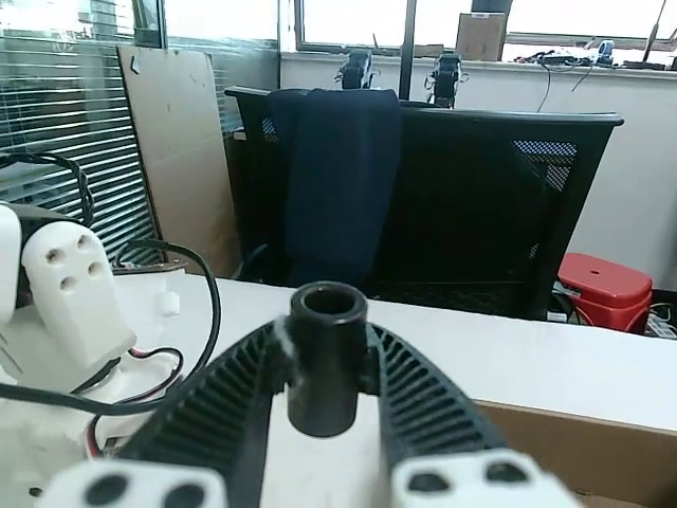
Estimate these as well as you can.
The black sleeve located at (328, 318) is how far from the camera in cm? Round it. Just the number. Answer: 12
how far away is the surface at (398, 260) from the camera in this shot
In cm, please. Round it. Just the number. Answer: 76
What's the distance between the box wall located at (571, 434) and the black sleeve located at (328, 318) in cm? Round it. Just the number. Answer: 23
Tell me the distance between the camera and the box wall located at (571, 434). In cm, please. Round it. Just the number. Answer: 28
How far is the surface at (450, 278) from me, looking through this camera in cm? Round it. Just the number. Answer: 79
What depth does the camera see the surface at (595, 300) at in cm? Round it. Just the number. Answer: 152
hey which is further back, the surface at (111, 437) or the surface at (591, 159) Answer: surface at (591, 159)
